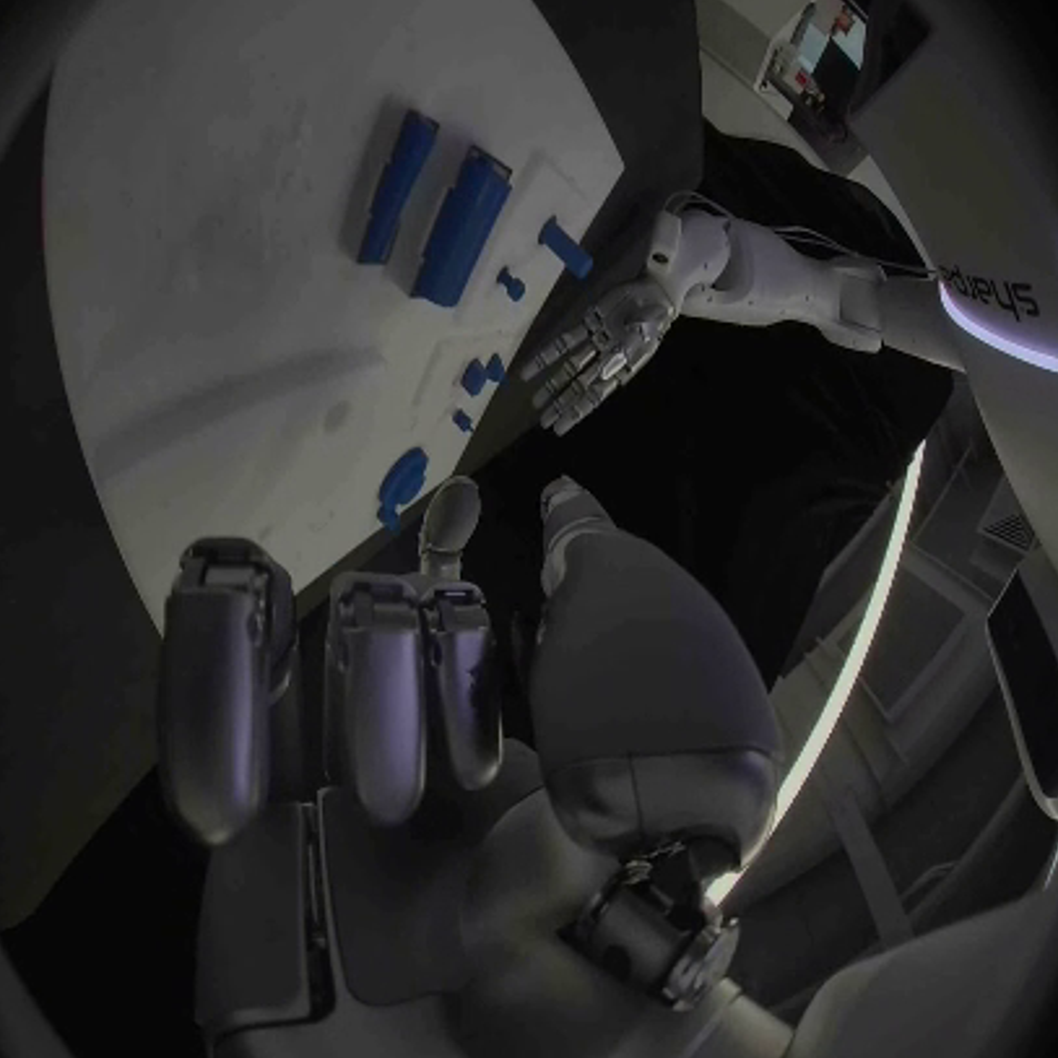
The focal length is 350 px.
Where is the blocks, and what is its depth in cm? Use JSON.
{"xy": [466, 214], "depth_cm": 13.3}
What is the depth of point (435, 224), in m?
0.140
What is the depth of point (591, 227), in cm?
29.2
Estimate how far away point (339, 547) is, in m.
0.314
